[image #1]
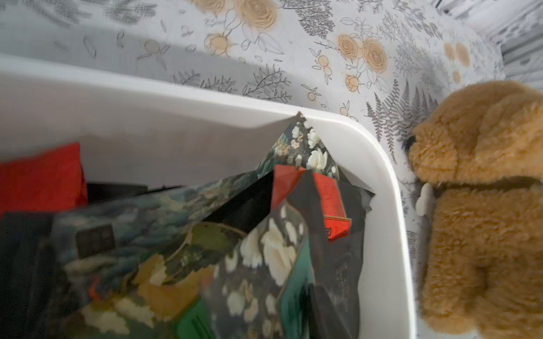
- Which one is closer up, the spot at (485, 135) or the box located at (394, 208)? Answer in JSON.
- {"estimate": "box located at (394, 208)"}
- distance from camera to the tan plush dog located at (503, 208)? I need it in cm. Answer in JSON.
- {"estimate_cm": 20.2}
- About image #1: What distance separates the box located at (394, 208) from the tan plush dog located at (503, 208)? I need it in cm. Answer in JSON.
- {"estimate_cm": 13.4}
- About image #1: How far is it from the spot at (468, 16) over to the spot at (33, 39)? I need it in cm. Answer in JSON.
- {"estimate_cm": 55.8}
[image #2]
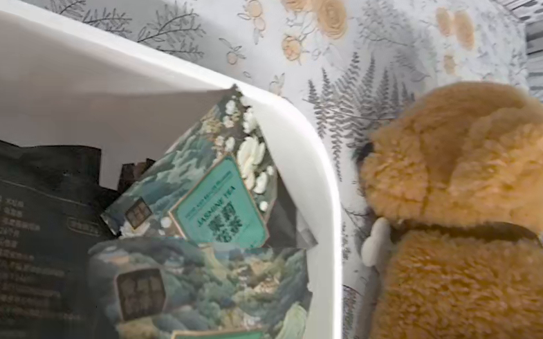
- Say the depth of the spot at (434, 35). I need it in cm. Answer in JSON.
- {"estimate_cm": 50.2}
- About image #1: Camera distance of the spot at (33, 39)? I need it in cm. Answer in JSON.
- {"estimate_cm": 14.0}
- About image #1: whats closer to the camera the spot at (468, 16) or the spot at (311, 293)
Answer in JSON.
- {"estimate": "spot at (311, 293)"}
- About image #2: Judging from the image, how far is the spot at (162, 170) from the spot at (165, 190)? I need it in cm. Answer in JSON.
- {"estimate_cm": 0.8}
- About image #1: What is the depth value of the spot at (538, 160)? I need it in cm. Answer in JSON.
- {"estimate_cm": 18.2}
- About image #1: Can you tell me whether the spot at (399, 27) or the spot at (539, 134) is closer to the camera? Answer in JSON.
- {"estimate": "spot at (539, 134)"}
